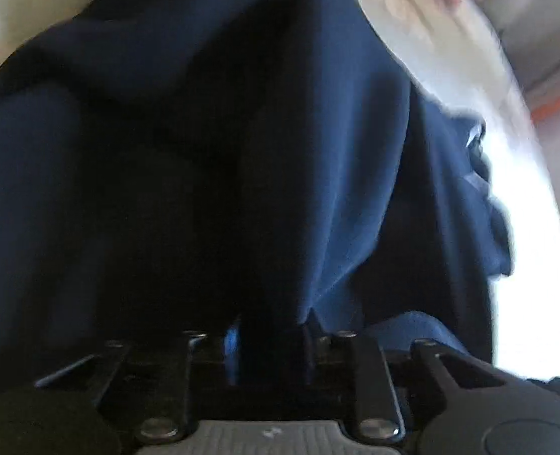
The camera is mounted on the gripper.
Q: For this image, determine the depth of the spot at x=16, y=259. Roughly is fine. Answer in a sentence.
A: It's about 11 centimeters away.
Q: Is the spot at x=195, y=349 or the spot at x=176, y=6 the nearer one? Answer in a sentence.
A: The spot at x=195, y=349 is closer.
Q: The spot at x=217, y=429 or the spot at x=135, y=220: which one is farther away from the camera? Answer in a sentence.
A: The spot at x=135, y=220 sits farther back.
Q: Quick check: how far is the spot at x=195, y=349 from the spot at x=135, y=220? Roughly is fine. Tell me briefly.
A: About 7 centimeters apart.
